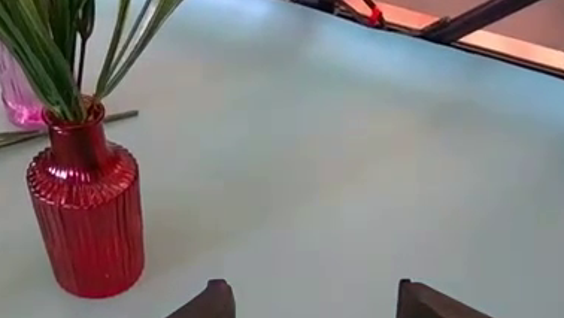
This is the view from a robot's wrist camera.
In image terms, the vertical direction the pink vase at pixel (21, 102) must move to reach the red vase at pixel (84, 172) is down.
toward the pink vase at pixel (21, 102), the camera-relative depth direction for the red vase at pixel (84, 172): farther
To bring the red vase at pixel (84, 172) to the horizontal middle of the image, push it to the right.
